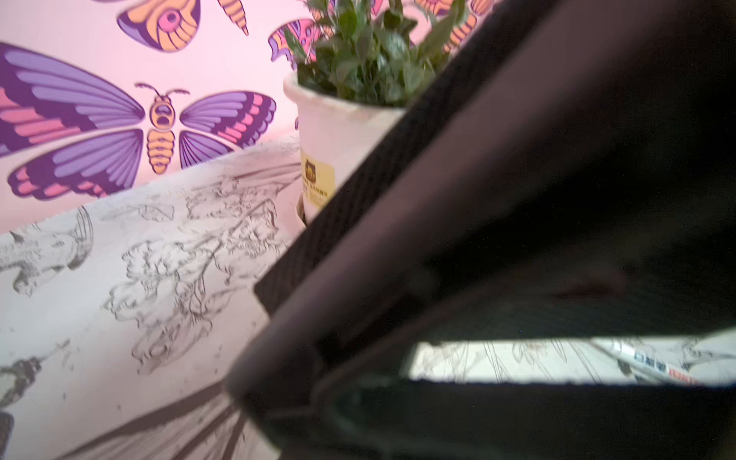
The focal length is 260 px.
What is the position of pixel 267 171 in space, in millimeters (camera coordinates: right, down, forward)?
(-129, -74, 389)

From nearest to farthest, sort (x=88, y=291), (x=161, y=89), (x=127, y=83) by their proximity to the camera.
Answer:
1. (x=88, y=291)
2. (x=127, y=83)
3. (x=161, y=89)

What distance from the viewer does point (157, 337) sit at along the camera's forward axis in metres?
0.187

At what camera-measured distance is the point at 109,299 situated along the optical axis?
204 mm

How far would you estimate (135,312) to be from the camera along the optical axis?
0.199m

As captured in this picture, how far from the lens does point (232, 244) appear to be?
0.872 ft

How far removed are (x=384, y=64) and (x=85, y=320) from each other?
27.1 cm

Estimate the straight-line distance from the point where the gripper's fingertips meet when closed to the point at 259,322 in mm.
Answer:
136

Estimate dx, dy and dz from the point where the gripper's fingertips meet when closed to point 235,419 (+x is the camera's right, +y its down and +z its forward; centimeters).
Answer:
(-7.0, 5.9, 6.1)

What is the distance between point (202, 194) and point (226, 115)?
0.148m

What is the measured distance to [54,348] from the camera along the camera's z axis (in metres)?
0.173

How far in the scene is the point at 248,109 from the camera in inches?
17.18

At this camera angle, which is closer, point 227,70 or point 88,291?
point 88,291

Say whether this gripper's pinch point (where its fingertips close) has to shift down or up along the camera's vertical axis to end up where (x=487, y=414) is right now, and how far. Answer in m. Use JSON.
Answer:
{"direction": "up", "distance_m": 0.028}

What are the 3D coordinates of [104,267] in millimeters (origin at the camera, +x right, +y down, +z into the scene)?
(-218, 35, 226)

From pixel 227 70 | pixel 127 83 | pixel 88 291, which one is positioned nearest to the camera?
pixel 88 291

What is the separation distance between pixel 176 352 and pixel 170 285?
62mm

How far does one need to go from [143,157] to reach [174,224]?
123 millimetres

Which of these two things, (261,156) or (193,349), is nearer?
(193,349)

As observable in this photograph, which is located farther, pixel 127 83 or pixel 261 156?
pixel 261 156

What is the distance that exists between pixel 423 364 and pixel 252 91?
1.463 feet

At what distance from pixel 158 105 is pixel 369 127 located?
30.1 centimetres

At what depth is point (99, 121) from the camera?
0.282 m

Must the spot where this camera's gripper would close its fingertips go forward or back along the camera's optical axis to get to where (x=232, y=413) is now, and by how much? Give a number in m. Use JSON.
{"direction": "forward", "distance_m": 0.063}

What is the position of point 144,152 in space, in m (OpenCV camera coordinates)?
(-0.266, -0.085, 0.330)

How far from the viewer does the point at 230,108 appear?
41.0 centimetres

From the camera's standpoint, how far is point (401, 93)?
0.520 feet
